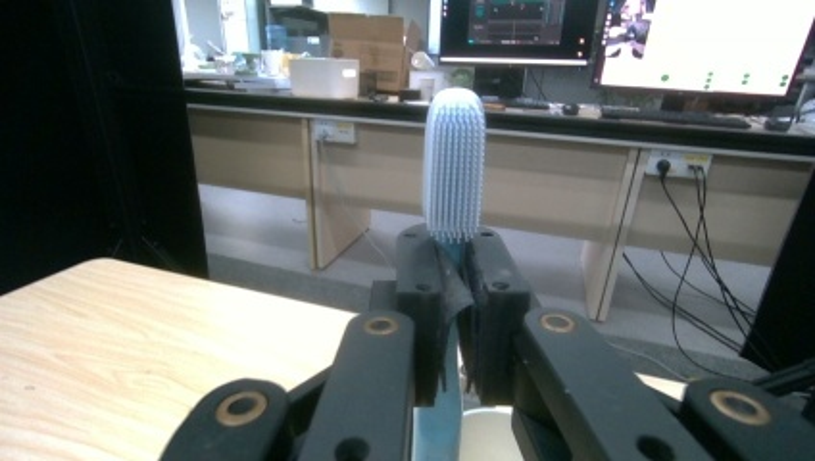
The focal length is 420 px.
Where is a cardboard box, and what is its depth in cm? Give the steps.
Location: (370, 43)
Opposite edges: (331, 51), (410, 55)
Apparent size = sqrt((410 - 331)^2 + (55 - 51)^2) = 79 px
True size: about 35.0 cm
Depth = focal length * true size / apparent size = 420 * 35.0 / 79 = 186.1 cm
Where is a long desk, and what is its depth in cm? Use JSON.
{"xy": [408, 156], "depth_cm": 151.9}
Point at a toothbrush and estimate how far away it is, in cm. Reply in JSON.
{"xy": [454, 168], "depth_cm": 8.9}
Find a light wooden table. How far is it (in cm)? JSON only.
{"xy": [145, 335], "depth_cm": 42.0}
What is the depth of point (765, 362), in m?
1.107
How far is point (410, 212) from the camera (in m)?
1.604
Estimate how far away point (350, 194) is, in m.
1.649
